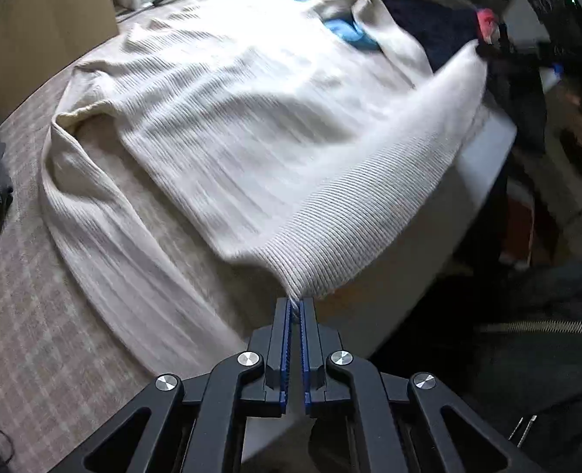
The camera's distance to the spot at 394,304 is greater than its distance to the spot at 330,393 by 16 cm.
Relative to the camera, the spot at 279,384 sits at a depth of 7 cm.
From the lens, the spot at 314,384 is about 7 cm away.
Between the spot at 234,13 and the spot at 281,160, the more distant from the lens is the spot at 234,13.
